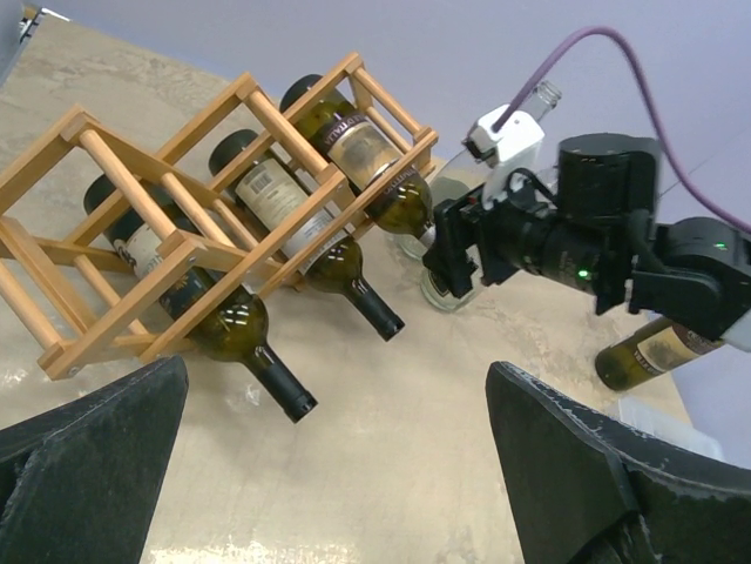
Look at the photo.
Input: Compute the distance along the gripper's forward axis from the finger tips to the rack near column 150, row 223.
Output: approximately 16.2 cm
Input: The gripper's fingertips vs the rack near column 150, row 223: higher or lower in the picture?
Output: lower
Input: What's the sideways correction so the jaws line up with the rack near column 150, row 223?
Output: left 12.6 cm
